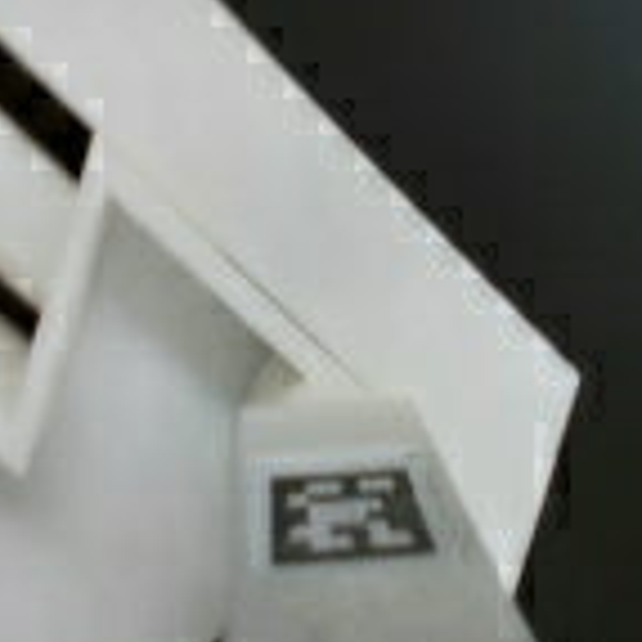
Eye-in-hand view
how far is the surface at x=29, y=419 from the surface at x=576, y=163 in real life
Best guess: 4.8 in.
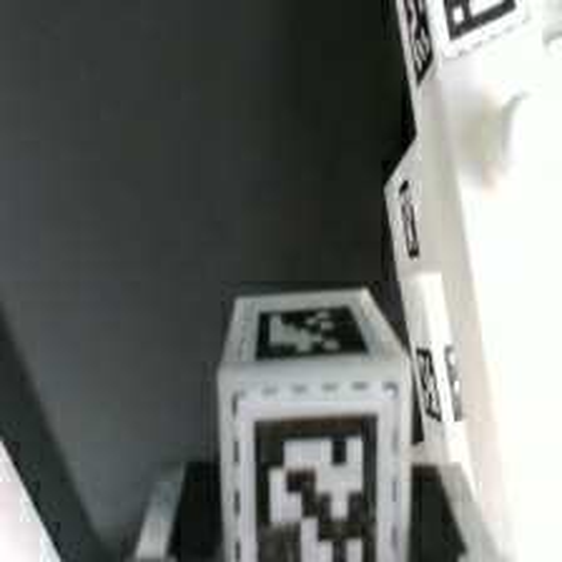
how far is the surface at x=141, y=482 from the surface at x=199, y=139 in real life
Best guess: 5.7 in.
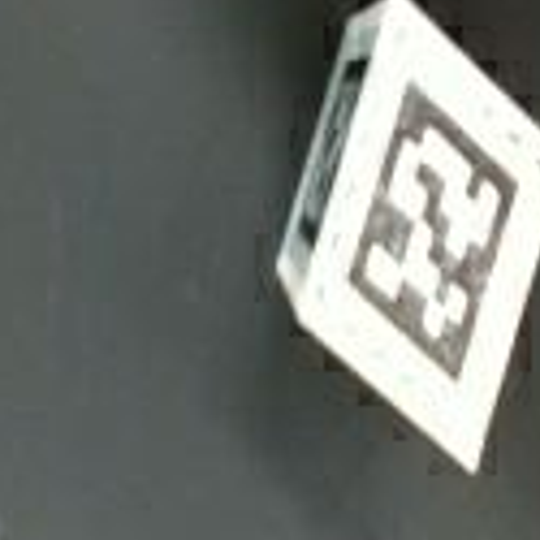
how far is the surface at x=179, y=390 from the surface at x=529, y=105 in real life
Best guess: 3.0 in.
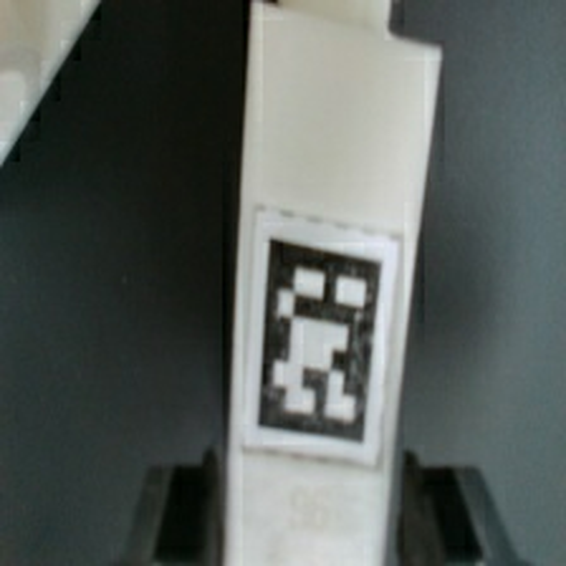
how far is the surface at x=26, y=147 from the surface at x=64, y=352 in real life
Best guess: 1.1 in.
